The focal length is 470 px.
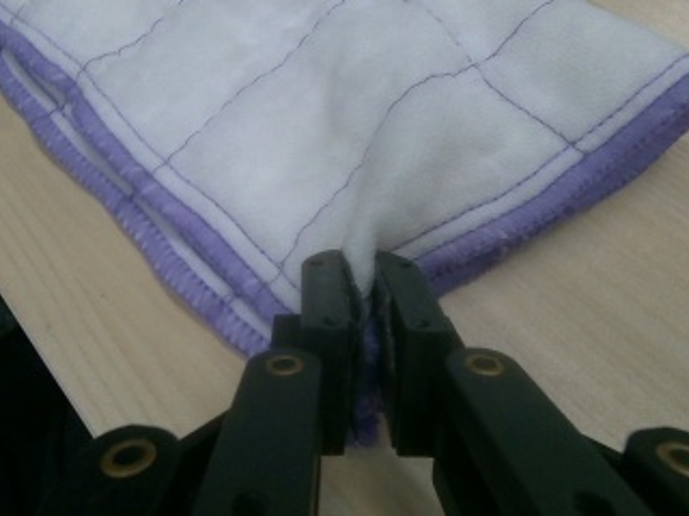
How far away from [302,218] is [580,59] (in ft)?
0.242

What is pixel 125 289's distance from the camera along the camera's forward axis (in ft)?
0.387

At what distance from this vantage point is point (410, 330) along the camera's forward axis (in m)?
0.073

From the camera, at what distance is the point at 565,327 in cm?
11.1

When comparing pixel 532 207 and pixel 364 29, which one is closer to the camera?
pixel 532 207

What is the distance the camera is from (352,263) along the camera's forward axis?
0.097 meters

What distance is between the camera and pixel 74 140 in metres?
0.133

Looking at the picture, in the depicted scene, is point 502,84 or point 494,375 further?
point 502,84

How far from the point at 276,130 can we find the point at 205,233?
1.51 inches

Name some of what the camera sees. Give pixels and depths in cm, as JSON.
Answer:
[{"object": "cloth", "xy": [319, 119], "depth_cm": 12.6}]

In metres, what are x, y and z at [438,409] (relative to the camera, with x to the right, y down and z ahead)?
(0.014, 0.023, 0.073)

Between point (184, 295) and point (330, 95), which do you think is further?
point (330, 95)

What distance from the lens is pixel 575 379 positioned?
0.107 metres

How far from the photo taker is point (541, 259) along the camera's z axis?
0.386 ft

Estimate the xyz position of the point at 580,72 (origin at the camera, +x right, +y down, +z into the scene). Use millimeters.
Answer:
(53, -42, 110)

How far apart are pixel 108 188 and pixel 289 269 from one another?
57 mm

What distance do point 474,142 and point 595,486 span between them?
7.6 centimetres

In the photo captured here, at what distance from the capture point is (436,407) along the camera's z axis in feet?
0.241
